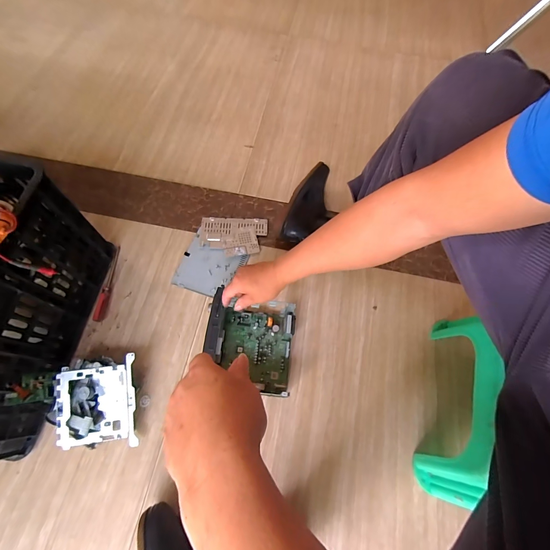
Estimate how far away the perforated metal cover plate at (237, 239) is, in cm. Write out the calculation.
Endpoints: (197, 233), (267, 234)
Real size ≈ 18.5 cm
Size in the image = √((267 - 197)² + (234 - 233)²) = 70 px
Focal length ≈ 290 px
Depth = focal length · real size / size in the image = 290 · 18.5 / 70 = 76.6 cm
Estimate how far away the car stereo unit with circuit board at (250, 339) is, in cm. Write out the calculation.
Endpoints: (281, 303), (262, 394)
Real size ≈ 19.3 cm
Size in the image = √((281 - 262)² + (394 - 303)²) = 93 px
Depth = focal length · real size / size in the image = 290 · 19.3 / 93 = 60.2 cm
